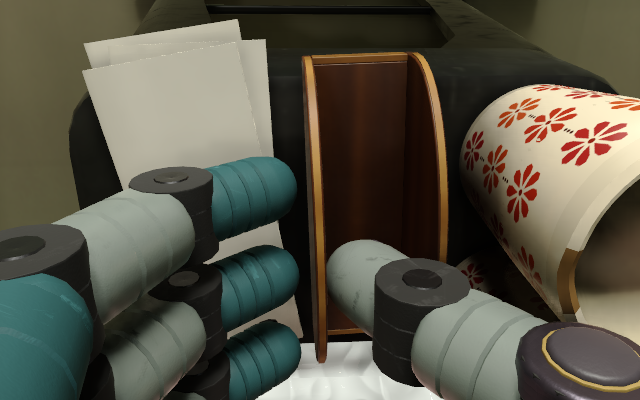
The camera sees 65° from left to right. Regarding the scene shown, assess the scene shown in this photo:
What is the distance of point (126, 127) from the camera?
0.210m

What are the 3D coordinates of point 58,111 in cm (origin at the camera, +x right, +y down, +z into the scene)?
(-36.7, -12.4, 70.1)

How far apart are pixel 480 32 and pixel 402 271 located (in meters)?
0.226

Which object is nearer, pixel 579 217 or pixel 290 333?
pixel 579 217

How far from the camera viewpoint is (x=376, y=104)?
0.214m

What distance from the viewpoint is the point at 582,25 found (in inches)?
27.79

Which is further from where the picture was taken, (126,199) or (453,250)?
(453,250)

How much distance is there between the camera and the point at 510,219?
16.9cm

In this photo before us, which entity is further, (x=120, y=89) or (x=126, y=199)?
(x=120, y=89)

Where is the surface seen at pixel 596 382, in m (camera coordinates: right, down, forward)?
(0.064, 0.042, 0.115)

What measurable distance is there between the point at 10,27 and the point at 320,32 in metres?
0.409

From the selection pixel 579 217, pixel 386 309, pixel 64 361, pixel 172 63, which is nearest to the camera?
pixel 64 361

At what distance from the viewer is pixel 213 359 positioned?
0.617 feet

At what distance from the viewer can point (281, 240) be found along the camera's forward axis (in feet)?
0.776

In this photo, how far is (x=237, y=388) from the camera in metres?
0.186

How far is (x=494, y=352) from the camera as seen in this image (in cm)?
13.4

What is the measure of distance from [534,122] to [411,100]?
0.049 metres

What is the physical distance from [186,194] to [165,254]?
0.80 inches

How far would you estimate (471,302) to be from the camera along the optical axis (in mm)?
150

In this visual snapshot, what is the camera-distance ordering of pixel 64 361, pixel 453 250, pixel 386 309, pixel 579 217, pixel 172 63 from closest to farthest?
1. pixel 64 361
2. pixel 579 217
3. pixel 386 309
4. pixel 172 63
5. pixel 453 250

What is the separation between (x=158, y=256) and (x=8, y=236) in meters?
0.035

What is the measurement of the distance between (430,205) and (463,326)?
0.178 feet

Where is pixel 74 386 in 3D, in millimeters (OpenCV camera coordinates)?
(-45, 34, 90)
